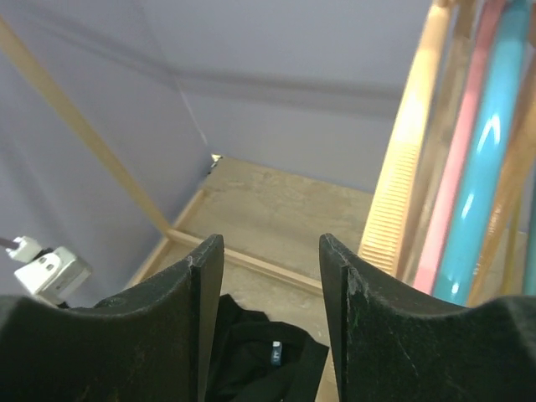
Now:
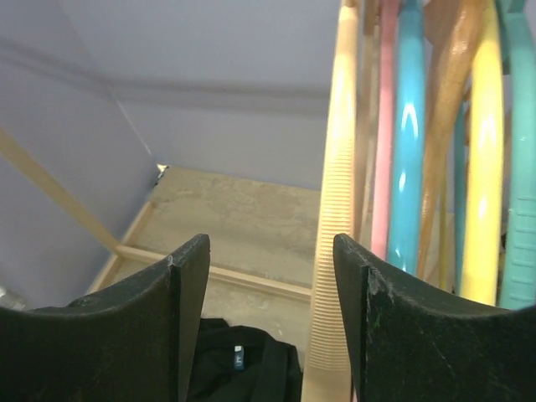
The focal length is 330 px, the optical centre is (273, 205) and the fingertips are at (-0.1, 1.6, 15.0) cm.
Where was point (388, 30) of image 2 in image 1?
[485, 31]
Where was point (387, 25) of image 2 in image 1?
[485, 25]
